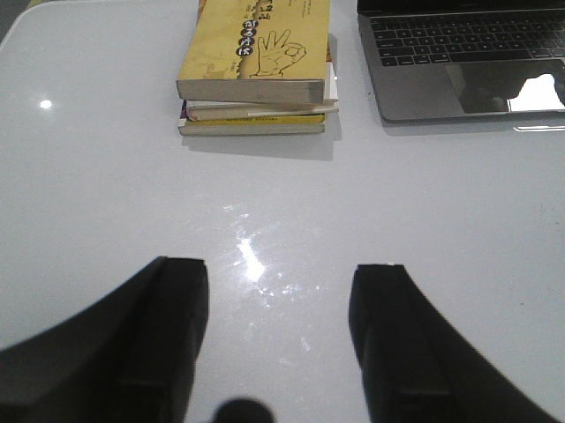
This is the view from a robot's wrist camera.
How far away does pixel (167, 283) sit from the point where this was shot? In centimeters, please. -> The camera is 10 cm from pixel (167, 283).
